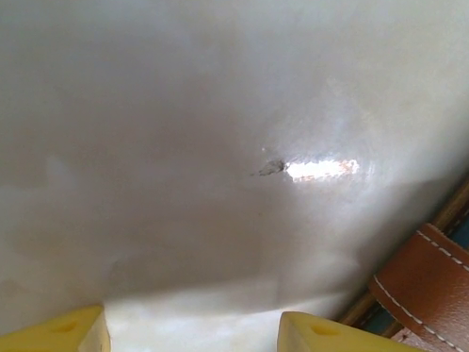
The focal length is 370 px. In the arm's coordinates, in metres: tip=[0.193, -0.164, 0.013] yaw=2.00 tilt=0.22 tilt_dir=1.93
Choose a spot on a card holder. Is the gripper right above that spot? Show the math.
Card holder: pixel (449, 312)
Where the gripper would land: (193, 318)
Error right in the picture ~ 0.053 m
Error up in the picture ~ 0.013 m
Picture right, in the arm's axes = (cos(yaw), sin(yaw)) = (cos(2.00), sin(2.00)) = (-0.416, 0.909)
Picture up, in the arm's axes = (-sin(yaw), cos(yaw)) = (-0.909, -0.416)
Move = error right * picture right + error up * picture up = 0.053 * (-0.416, 0.909) + 0.013 * (-0.909, -0.416) = (-0.034, 0.043) m
New position = tip + move = (0.193, -0.164) + (-0.034, 0.043) = (0.159, -0.121) m
Length of the move = sqrt((-0.034)**2 + 0.043**2) = 0.055 m
Lined up (within 0.02 m)? 0.055 >= 0.02, so no
